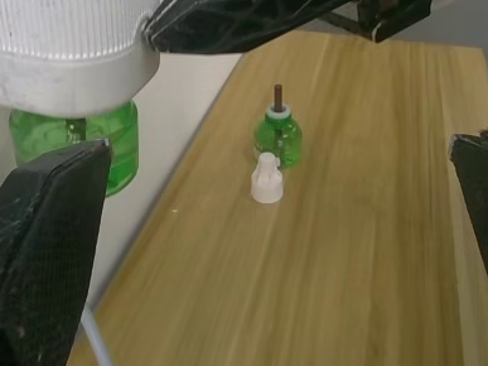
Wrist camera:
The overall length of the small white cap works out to 42mm.
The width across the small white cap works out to 26mm.
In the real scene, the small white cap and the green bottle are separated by 247mm, point to point.
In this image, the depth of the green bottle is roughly 166mm.
